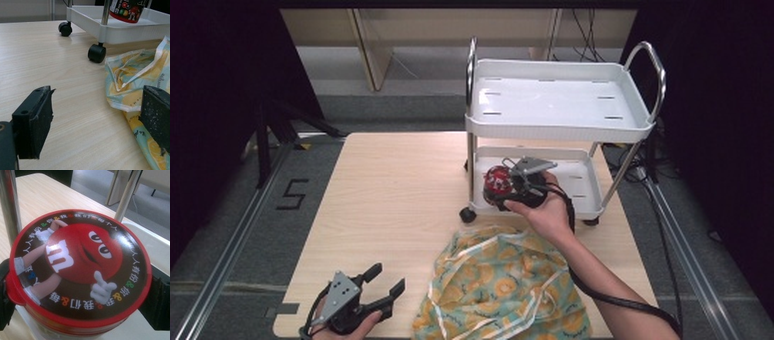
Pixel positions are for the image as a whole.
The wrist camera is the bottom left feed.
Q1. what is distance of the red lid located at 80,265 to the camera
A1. 7.1 centimeters

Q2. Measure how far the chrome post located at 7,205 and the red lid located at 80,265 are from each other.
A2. 6.5 centimeters

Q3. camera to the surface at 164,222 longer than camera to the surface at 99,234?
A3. Yes

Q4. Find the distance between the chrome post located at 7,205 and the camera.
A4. 9.3 centimeters

